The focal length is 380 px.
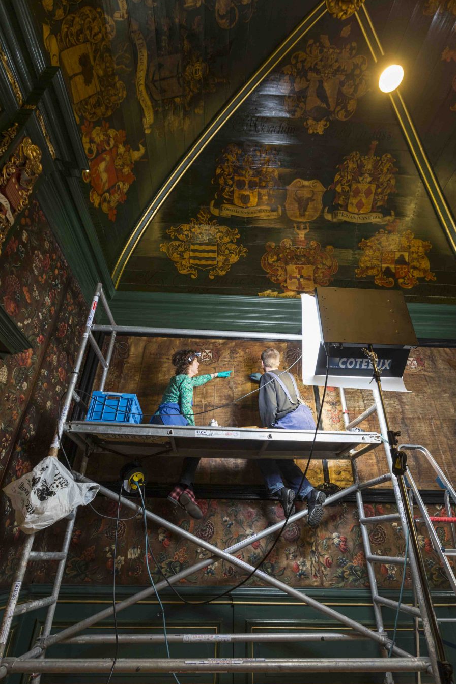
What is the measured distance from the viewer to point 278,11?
482 cm

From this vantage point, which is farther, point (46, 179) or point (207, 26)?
point (207, 26)

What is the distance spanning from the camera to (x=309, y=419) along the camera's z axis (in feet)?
11.5

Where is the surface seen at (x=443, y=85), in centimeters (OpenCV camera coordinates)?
(277, -330, 502)

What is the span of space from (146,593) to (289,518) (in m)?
1.22

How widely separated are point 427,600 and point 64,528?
3309 millimetres

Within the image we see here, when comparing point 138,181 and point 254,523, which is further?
point 138,181

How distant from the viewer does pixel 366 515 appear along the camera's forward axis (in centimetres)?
379

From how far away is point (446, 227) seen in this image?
554 cm

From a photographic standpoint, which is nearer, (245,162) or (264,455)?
(264,455)

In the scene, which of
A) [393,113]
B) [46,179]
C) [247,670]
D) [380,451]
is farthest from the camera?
[393,113]

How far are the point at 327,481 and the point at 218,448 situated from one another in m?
1.32

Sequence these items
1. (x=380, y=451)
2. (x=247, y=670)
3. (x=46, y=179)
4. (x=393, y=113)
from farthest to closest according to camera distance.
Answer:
(x=393, y=113)
(x=380, y=451)
(x=46, y=179)
(x=247, y=670)

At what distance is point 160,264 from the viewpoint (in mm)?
5328

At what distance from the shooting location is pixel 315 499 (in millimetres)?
3190

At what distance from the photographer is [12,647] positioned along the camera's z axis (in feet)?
9.70

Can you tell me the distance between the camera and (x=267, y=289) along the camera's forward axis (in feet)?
17.5

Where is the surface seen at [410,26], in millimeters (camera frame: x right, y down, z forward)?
(2295, -3947, 4924)

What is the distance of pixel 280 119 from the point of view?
532 cm

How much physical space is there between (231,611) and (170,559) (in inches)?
27.6

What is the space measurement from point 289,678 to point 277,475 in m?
1.59

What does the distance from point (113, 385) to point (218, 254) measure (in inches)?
92.2

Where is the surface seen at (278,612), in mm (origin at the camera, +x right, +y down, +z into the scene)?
(449, 2400, 3297)
